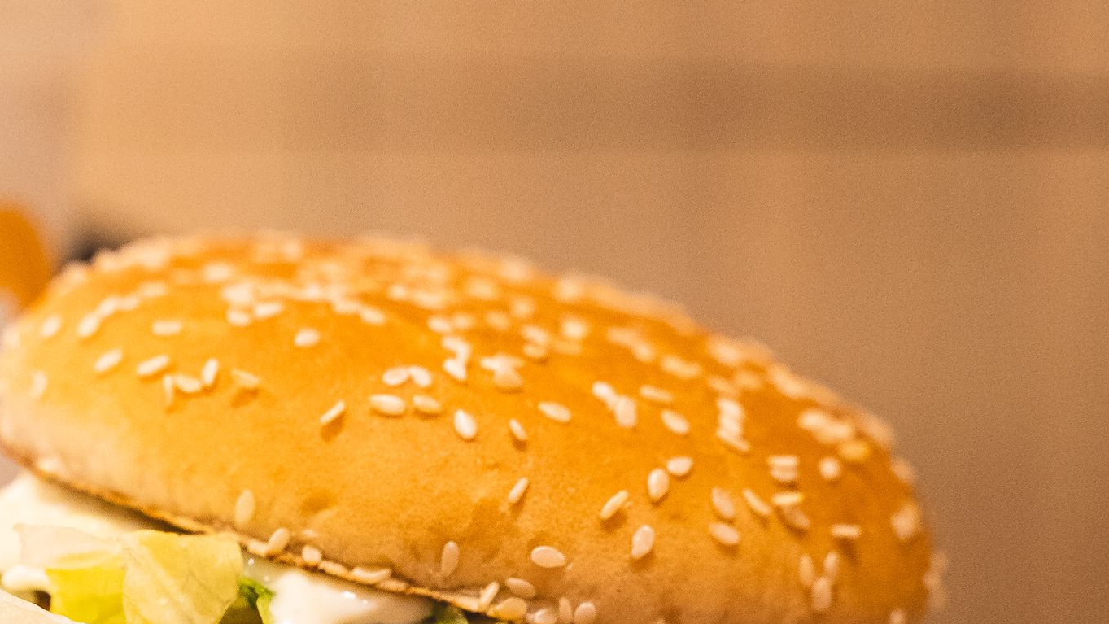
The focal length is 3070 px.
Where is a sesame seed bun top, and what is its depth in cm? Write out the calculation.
Position in the image: (472, 438)
Opposite edges: (8, 333), (927, 544)
Span in pixels = sqrt((927 - 8)**2 + (544 - 333)**2) = 943 px
Physical span ~ 10.2 cm
Distance = focal length * physical span / span in pixels = 3070 * 10.2 / 943 = 33.2 cm
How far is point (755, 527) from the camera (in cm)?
33.4
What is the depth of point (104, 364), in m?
0.34
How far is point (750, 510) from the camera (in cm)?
33.3
